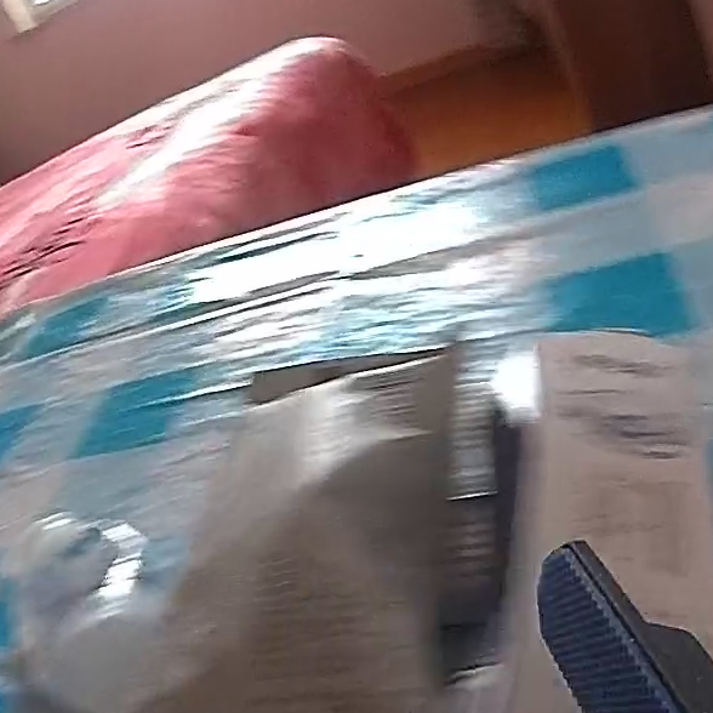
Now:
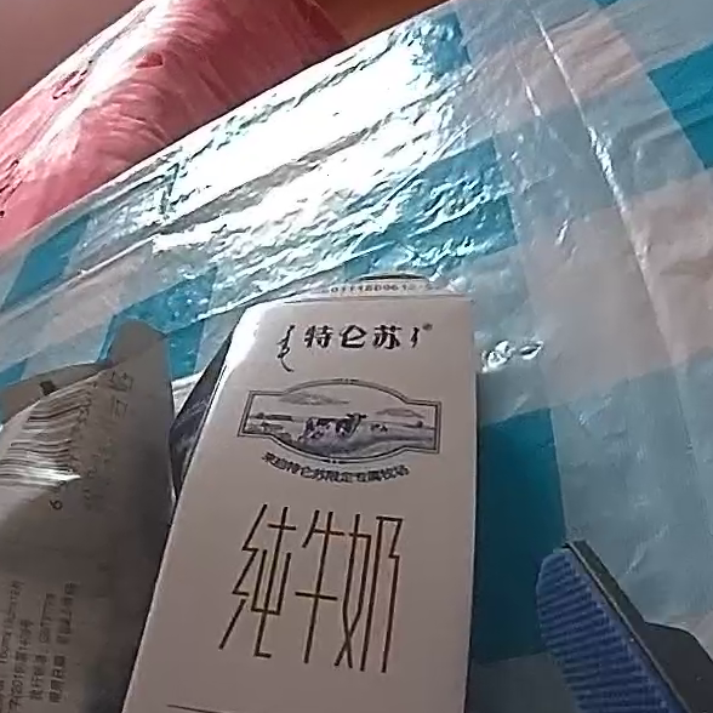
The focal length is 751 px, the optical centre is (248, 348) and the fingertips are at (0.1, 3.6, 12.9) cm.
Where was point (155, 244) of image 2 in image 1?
[337, 288]
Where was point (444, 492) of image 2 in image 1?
[697, 474]
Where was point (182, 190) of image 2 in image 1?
[358, 248]
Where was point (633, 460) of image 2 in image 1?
out of view
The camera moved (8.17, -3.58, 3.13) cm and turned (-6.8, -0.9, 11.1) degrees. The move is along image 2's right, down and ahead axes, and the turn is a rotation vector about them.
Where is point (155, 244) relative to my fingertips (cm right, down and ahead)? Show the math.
In image 1: (337, 288)
Lens distortion: small
Corrected for the turn = (337, 288) rotated by (6.8, 0.9, -11.1) degrees = (328, 180)
Parallax in x = 328 - 155 = 173 px
Pixels from centre = 328 - 248 = 80 px
Depth = (focal length * move right - pixels from centre * move ahead) / parallax = (751 * 8.17 - 80 * 3.13) / 173 = (6135.67 - 250.4) / 173 = 5885.27 / 173 = 34.0 cm
Right of the camera = (x - centre x) * depth / focal length = (155 - 248) * 34.0 / 751 = -4.2 cm
Down from the camera = (y - centre y) * depth / focal length = (244 - 348) * 34.0 / 751 = -4.7 cm
From the fingertips = (right, down, depth) - fingertips = (-4.2, -4.7, 34.0) - (0.1, 3.6, 12.9) = (-4.3, -8.3, 21.1) cm
Between the fingers? no
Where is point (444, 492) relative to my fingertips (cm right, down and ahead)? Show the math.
In image 1: (697, 474)
Lens distortion: too large to triangulate
Depth ≈ 12.9 cm
Right of the camera ≈ 3.5 cm
Down from the camera ≈ 2.6 cm
From the fingertips = (right, down, depth) - fingertips = (3.5, 2.6, 12.9) - (0.1, 3.6, 12.9) = (3.4, -1.0, 0.0) cm
Between the fingers? maybe
